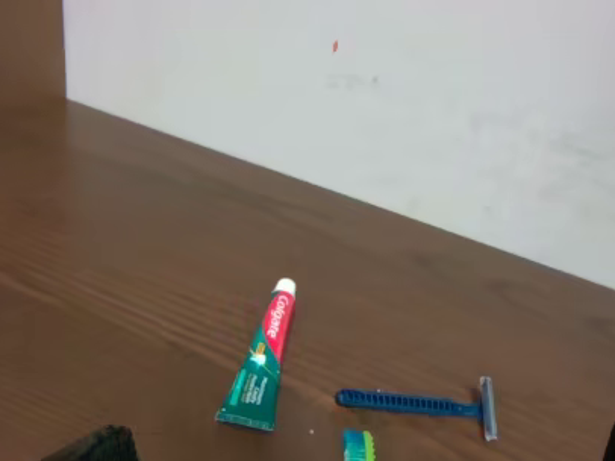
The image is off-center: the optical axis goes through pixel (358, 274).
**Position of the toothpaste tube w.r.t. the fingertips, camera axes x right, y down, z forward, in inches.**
[-2.7, 1.9, 7.9]

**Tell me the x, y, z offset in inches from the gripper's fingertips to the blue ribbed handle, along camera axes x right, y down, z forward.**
[0.5, 2.1, 9.5]

